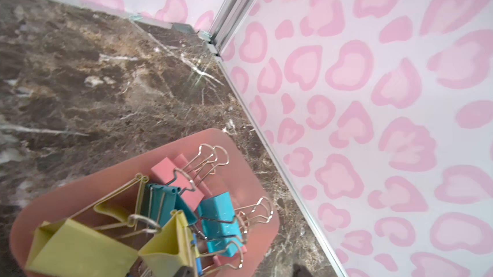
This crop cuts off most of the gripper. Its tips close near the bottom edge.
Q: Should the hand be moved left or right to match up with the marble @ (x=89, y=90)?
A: left
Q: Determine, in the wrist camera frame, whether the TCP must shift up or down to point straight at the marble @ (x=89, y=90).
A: up
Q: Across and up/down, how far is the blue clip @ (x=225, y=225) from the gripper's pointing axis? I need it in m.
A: left: 0.016, then down: 0.035
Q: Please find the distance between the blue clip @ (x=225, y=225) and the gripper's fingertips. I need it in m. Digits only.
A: 0.080
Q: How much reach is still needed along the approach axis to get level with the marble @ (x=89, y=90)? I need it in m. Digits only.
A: 0.139
